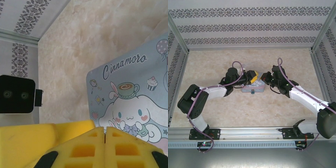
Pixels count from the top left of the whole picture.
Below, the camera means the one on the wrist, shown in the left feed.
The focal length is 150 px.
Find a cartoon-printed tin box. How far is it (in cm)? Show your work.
Position in the image: (161, 80)
Endpoints: (133, 49), (165, 153)
Span in pixels = √((165 − 133)² + (153 − 49)²) = 109 px
True span ≈ 12.7 cm
Depth = focal length × true span / span in pixels = 150 × 12.7 / 109 = 17.5 cm
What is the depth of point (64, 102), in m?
0.49
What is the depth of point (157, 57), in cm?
17.2
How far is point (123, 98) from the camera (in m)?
0.21
